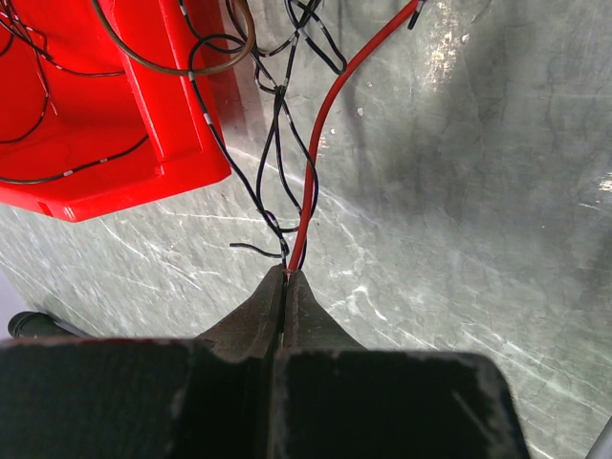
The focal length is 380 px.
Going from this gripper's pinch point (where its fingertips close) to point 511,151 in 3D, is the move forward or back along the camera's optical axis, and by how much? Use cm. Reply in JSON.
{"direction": "back", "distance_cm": 2.0}

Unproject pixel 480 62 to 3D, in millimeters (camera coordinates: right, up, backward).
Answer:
(57, 55, -119)

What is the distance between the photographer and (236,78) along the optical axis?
169 mm

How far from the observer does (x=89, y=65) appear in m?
0.211

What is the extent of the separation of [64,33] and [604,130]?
10.14 inches

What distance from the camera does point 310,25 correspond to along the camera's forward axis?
0.140 metres

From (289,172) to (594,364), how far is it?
157 mm

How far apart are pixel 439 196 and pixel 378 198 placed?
2.6cm

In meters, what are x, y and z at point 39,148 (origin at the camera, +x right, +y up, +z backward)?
(-0.151, 0.047, -0.211)

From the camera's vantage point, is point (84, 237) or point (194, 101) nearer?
point (194, 101)

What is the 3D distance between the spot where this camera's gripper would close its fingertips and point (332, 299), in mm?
74

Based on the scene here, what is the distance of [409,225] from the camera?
0.165 m

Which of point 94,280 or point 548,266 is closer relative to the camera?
point 548,266

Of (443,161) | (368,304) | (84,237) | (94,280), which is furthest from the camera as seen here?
(94,280)

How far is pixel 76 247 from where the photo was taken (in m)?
0.365

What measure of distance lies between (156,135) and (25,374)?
5.20 inches

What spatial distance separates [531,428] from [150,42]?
9.83 inches

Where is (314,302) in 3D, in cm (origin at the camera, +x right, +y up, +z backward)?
(0.3, -2.0, -10.5)

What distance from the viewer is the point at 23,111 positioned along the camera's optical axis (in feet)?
0.771

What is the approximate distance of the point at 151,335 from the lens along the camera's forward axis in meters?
0.387

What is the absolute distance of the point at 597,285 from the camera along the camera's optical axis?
0.138 metres

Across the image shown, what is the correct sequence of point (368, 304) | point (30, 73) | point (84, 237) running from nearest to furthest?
point (368, 304) < point (30, 73) < point (84, 237)

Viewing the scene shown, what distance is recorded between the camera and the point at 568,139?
0.119m

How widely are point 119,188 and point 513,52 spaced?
0.149 metres

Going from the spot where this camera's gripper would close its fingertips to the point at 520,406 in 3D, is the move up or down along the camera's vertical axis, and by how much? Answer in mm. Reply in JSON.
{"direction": "down", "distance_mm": 71}

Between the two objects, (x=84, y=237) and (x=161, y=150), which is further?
(x=84, y=237)

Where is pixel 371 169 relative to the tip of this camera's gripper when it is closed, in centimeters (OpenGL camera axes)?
(3.4, 4.4, -1.0)
